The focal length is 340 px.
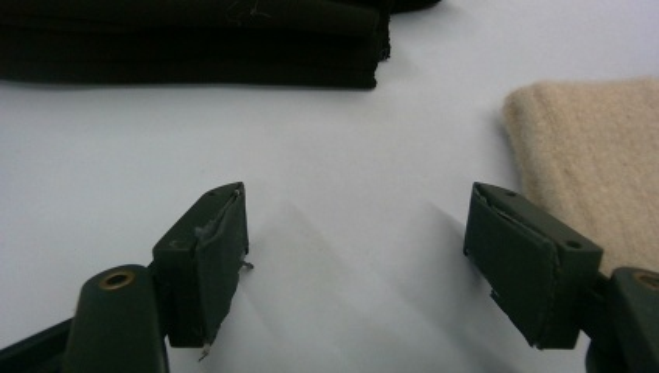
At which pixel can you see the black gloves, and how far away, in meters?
[193, 47], 0.138 meters

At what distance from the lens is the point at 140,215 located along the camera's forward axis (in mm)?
115

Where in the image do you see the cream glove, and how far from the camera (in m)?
(599, 156), 0.111 m

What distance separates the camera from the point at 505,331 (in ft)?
0.322

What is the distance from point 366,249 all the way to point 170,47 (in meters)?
0.113

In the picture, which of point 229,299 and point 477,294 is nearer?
point 229,299

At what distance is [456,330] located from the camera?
0.099 m

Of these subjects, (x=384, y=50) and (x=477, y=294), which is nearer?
(x=477, y=294)

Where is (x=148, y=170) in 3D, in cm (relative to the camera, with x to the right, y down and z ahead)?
(-6.6, -0.6, 12.3)

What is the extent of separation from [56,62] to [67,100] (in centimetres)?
1.6

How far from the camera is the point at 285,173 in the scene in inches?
4.82

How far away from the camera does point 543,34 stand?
159mm

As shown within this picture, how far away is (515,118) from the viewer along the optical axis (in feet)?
0.387

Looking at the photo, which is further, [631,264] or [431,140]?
[431,140]

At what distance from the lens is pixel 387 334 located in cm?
9.8

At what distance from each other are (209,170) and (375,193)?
0.061 m

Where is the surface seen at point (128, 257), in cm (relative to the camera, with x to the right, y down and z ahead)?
(-6.5, 2.3, 10.8)

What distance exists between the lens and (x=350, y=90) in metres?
0.141

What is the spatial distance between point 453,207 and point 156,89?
0.421 feet
